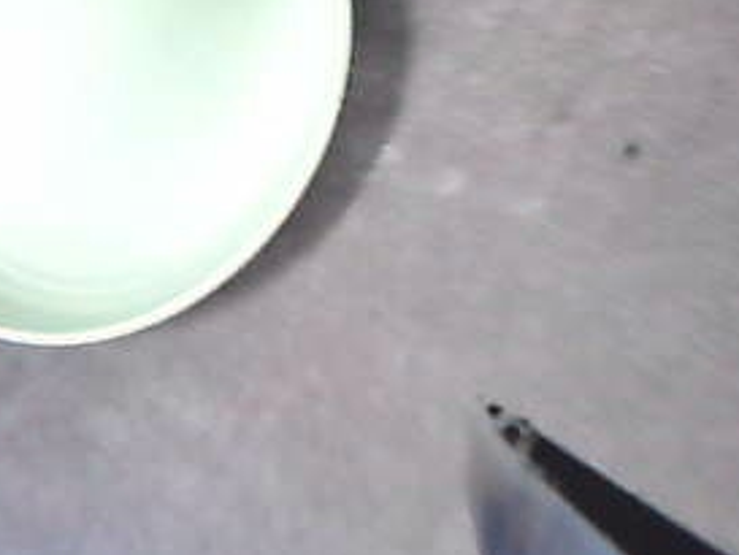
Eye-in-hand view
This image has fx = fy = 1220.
**Question:** Is the surface at x=526, y=361 nearer than 11 inches to the camera or not?
A. Yes
B. No
**Answer:** B

**Question:** How far into the scene is the whole green plate at x=101, y=71, counting from the camera?
A. 8.3 inches
B. 17.2 inches
**Answer:** B

**Question:** closest to cam between the surface at x=721, y=534 and the surface at x=369, y=82?
A. the surface at x=721, y=534
B. the surface at x=369, y=82
**Answer:** A

**Question:** Of the surface at x=629, y=407 and the surface at x=169, y=152, which one is farther from the camera?
A. the surface at x=169, y=152
B. the surface at x=629, y=407
**Answer:** A

**Question:** Distance of the surface at x=101, y=439 from the lens?
A. 16.2 inches
B. 9.8 inches
**Answer:** A

**Question:** Compute the depth of the surface at x=697, y=358 in camera coordinates.
A. 2.5 inches
B. 4.5 inches
C. 14.2 inches
D. 8.0 inches
**Answer:** C

**Question:** need distance the surface at x=169, y=152 to the whole green plate at x=101, y=71
A. 1.8 inches
B. 1.1 inches
C. 0.6 inches
D. 3.0 inches
**Answer:** A

